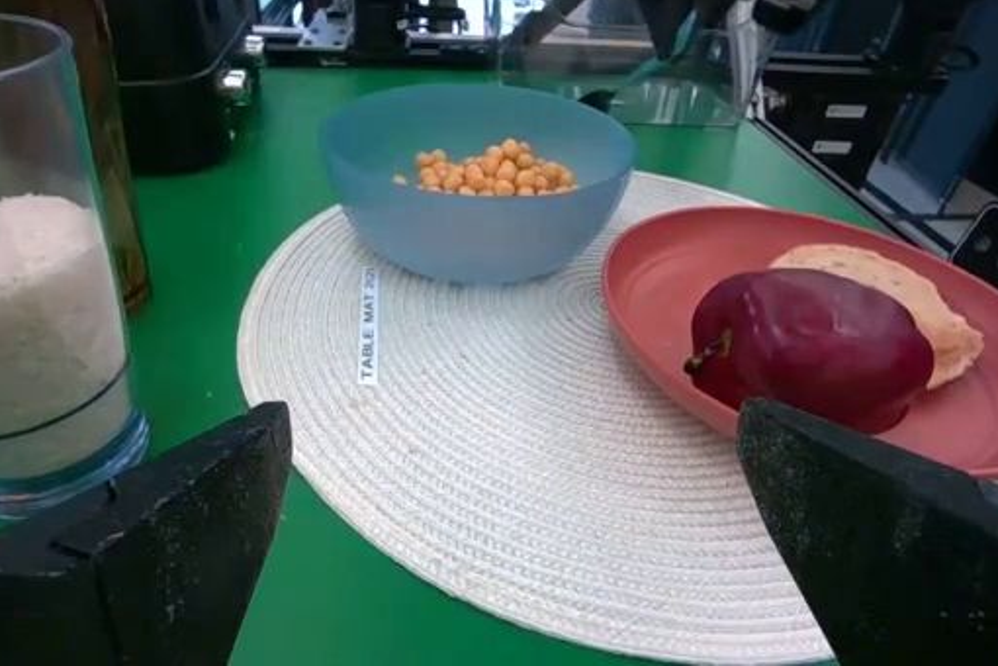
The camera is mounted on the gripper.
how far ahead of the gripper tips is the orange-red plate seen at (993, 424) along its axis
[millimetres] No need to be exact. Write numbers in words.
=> One hundred thirty-four millimetres
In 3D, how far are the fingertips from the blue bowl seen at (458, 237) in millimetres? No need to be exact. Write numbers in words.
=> Two hundred two millimetres
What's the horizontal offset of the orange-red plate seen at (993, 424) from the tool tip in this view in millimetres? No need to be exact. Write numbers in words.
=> Right: two hundred twelve millimetres
